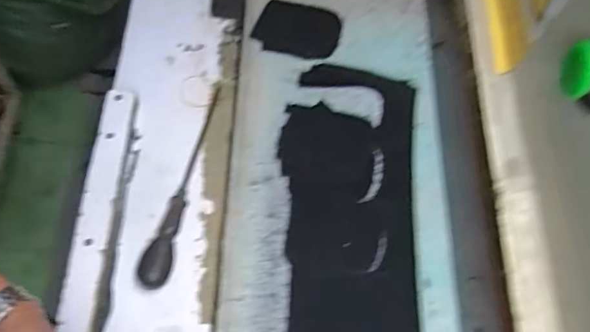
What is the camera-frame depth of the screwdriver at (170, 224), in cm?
58.2
